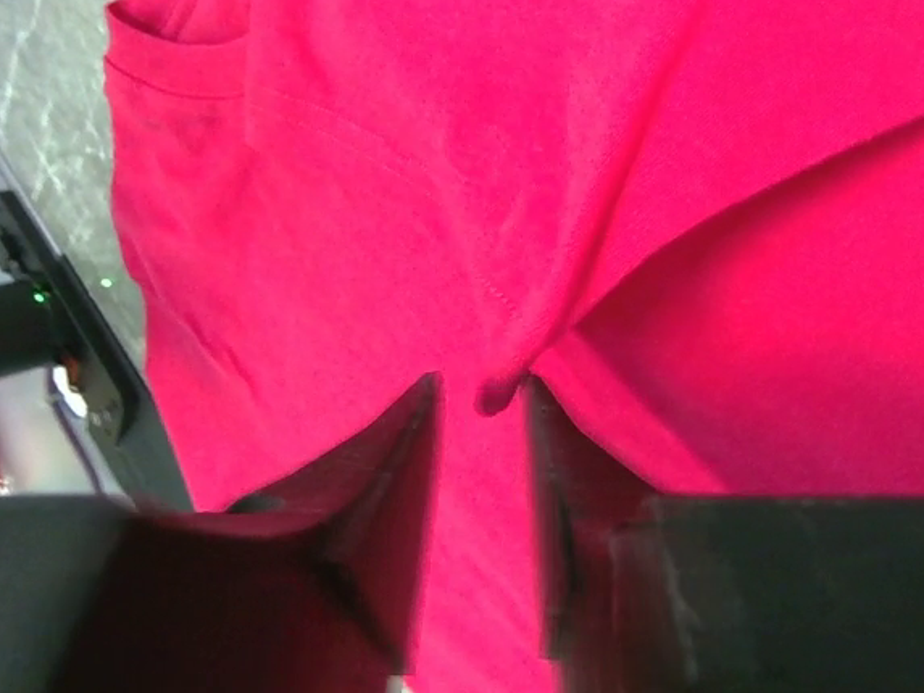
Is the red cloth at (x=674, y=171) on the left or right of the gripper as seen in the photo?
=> Right.
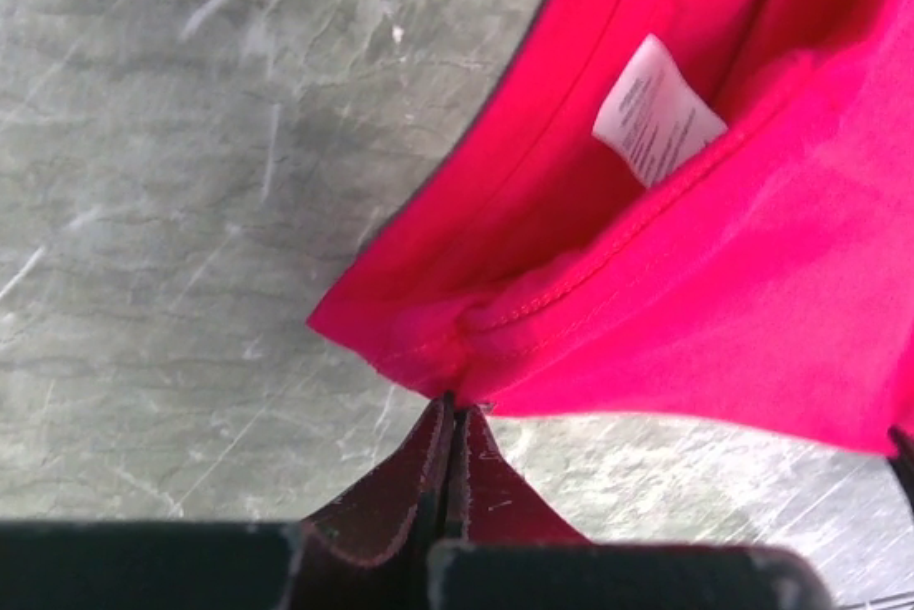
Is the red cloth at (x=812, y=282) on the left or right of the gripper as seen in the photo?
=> Right.
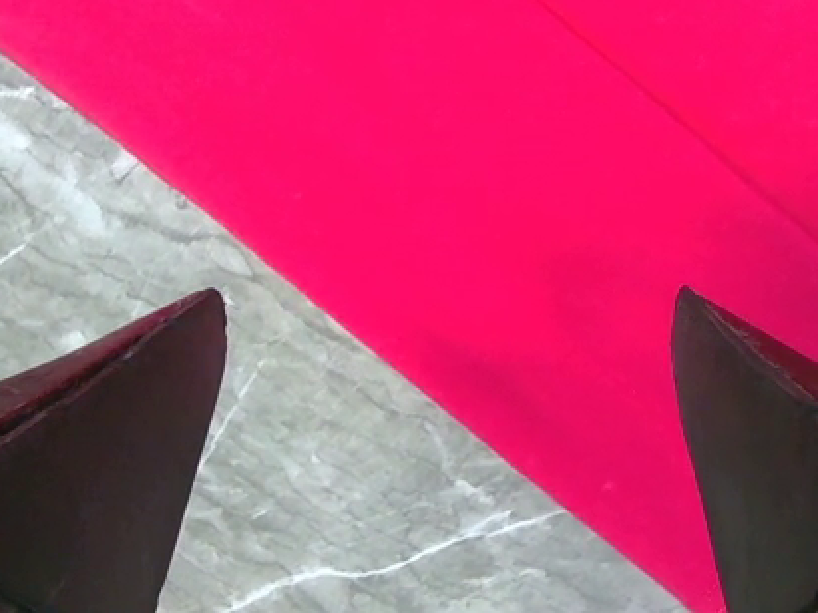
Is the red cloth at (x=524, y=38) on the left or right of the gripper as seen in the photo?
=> Right.
